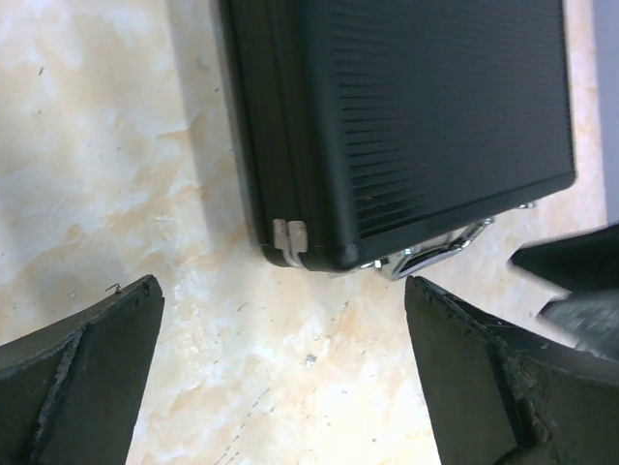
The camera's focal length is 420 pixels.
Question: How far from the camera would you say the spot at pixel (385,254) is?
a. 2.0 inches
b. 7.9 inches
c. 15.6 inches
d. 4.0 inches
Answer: b

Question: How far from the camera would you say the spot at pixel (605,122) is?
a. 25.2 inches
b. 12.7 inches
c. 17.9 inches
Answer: a

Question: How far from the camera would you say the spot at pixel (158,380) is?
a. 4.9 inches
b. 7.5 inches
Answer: b

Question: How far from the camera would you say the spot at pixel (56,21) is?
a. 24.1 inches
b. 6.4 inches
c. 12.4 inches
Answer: b

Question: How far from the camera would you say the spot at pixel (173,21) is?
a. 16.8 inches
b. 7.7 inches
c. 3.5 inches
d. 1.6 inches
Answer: b

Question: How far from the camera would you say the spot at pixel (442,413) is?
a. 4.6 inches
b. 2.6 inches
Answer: a

